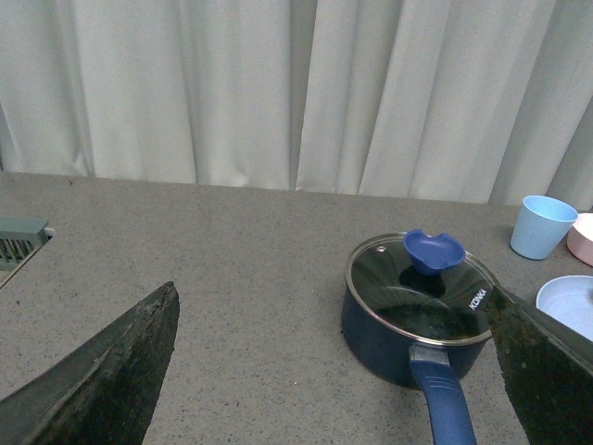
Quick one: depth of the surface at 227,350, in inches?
The depth is 16.1 in.
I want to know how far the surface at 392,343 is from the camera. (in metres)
Around 0.352 m.
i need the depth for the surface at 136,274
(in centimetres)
About 50.5 cm.
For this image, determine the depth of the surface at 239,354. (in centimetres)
Roughly 40.4 cm.
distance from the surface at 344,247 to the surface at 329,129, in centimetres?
I'd say 21.6 cm.
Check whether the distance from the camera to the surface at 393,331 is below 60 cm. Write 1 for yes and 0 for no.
1
